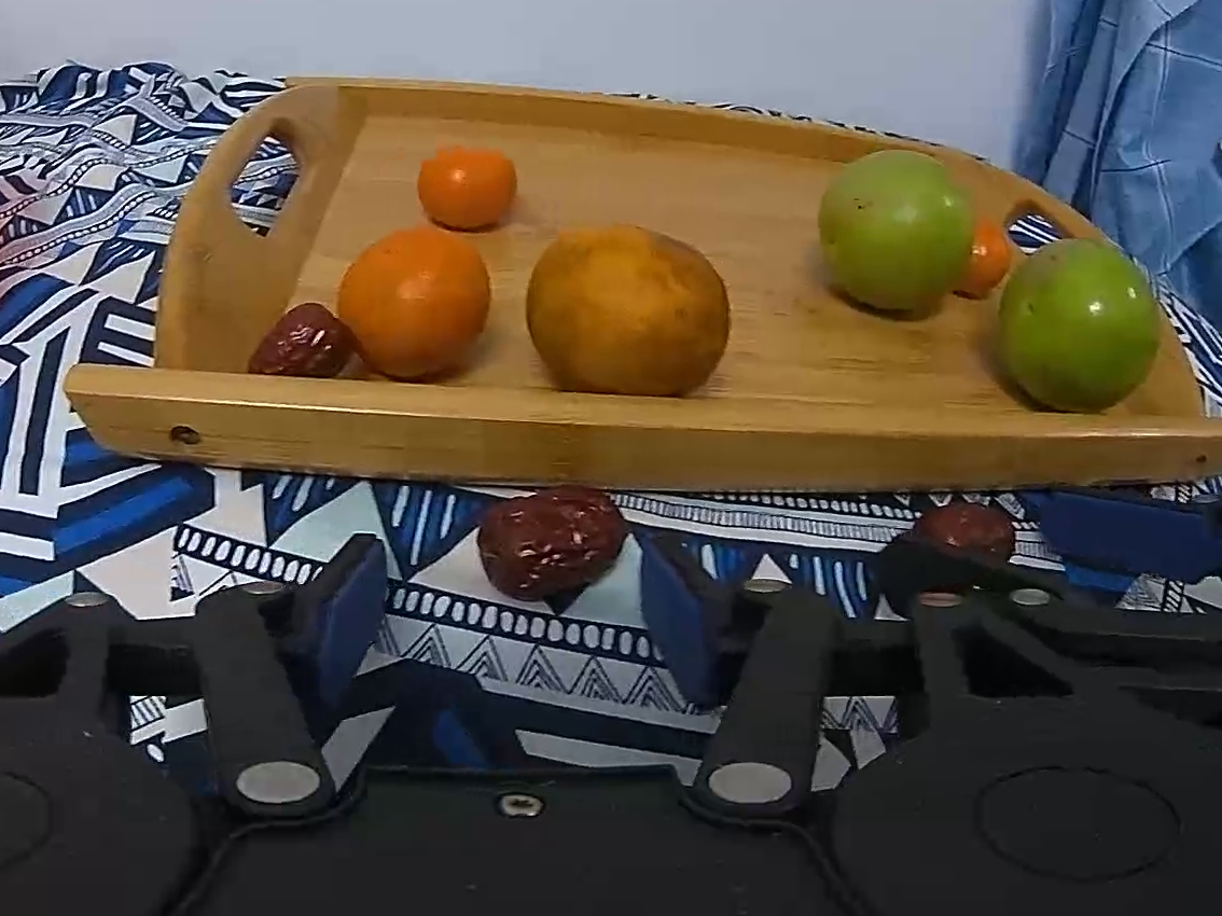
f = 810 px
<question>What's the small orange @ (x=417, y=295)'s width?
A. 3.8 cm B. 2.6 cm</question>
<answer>A</answer>
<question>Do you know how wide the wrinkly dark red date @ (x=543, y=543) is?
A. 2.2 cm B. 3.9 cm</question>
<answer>A</answer>
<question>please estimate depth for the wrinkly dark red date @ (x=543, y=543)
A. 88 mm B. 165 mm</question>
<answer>B</answer>
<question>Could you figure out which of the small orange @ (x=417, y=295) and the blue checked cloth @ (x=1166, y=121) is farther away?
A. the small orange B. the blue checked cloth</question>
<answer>B</answer>
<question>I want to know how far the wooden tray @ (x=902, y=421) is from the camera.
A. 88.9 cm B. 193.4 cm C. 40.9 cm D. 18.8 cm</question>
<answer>D</answer>
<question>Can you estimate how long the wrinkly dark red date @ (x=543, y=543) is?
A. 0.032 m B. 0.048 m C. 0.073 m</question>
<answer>A</answer>
